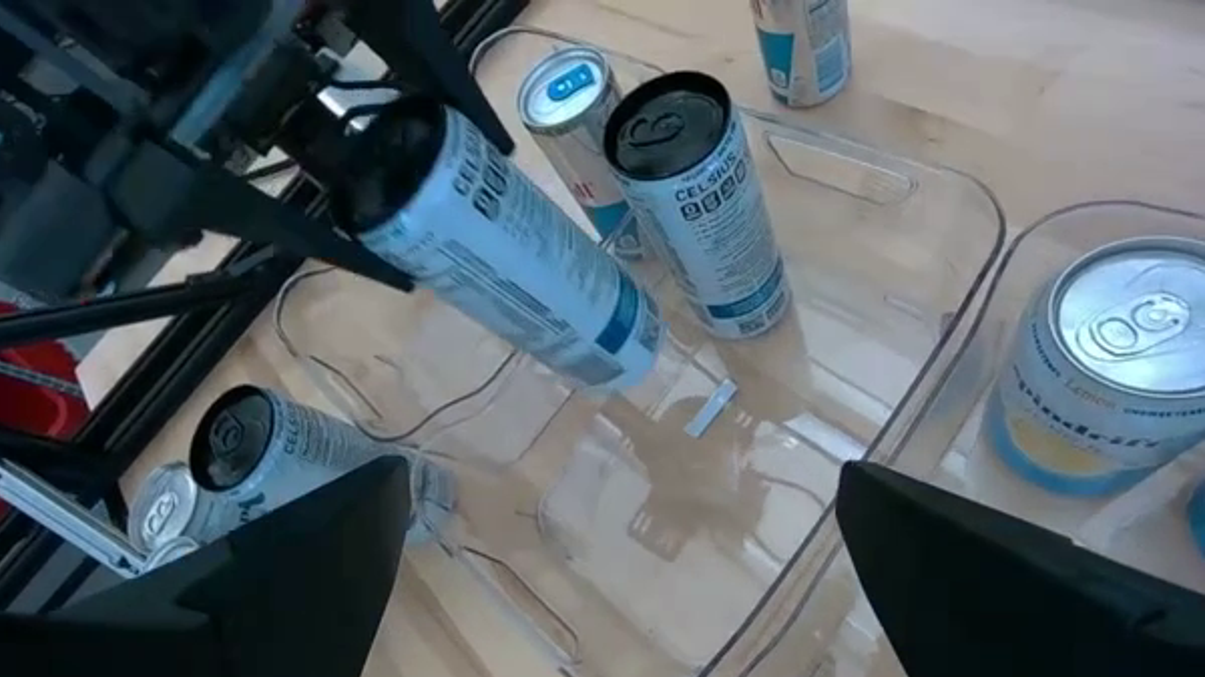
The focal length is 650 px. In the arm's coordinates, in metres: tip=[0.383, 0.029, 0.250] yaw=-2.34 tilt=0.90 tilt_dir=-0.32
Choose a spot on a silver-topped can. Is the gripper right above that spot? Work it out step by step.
Silver-topped can: at (1145, 330)
Spot straight below the gripper: (838, 594)
Gap right in the picture: about 0.116 m
Gap up in the picture: about 0.063 m
Picture right, in the arm's axes = (cos(yaw), sin(yaw)) = (cos(-2.34), sin(-2.34)) = (-0.696, -0.718)
Picture up, in the arm's axes = (-sin(yaw), cos(yaw)) = (0.718, -0.696)
Move = gap right * picture right + gap up * picture up = 0.116 * (-0.696, -0.718) + 0.063 * (0.718, -0.696) = (-0.036, -0.127) m
New position = tip + move = (0.383, 0.029) + (-0.036, -0.127) = (0.347, -0.098) m
Length of the move = sqrt((-0.036)^2 + (-0.127)^2) = 0.132 m
Lined up (within 0.02 m)? 0.132 >= 0.02, so no
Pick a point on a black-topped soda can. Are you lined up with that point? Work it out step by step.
Black-topped soda can: at (523, 254)
Spot straight below the gripper: (838, 594)
Gap right in the picture: about -0.061 m
Gap up in the picture: about 0.099 m
Picture right, in the arm's axes = (cos(yaw), sin(yaw)) = (cos(-2.34), sin(-2.34)) = (-0.696, -0.718)
Picture up, in the arm's axes = (-sin(yaw), cos(yaw)) = (0.718, -0.696)
Move = gap right * picture right + gap up * picture up = -0.061 * (-0.696, -0.718) + 0.099 * (0.718, -0.696) = (0.114, -0.025) m
New position = tip + move = (0.383, 0.029) + (0.114, -0.025) = (0.497, 0.004) m
Length of the move = sqrt(0.114^2 + (-0.025)^2) = 0.117 m
Lined up (within 0.02 m)? 0.117 >= 0.02, so no
